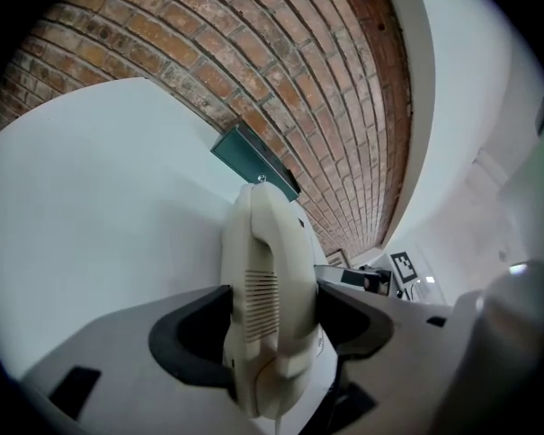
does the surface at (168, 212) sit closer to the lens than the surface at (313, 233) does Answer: Yes
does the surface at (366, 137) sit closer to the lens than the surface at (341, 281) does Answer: No
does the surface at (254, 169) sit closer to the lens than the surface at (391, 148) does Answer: Yes
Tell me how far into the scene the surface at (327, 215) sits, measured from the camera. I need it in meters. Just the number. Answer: 0.855
